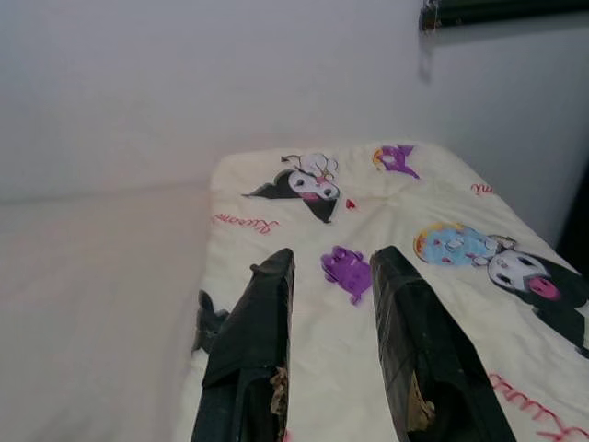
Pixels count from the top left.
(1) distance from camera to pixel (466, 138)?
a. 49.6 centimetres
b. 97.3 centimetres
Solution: b
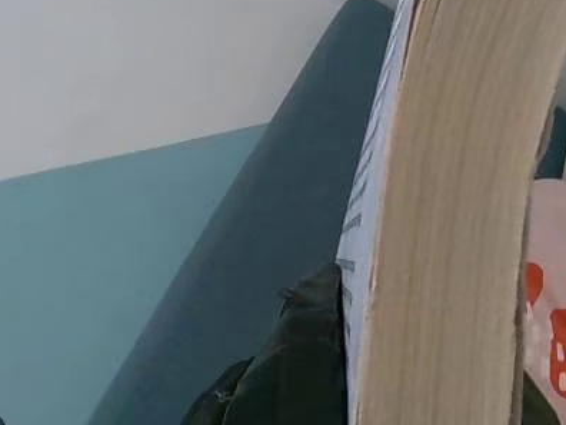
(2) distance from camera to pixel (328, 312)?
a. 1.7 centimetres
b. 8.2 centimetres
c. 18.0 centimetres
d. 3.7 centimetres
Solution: b
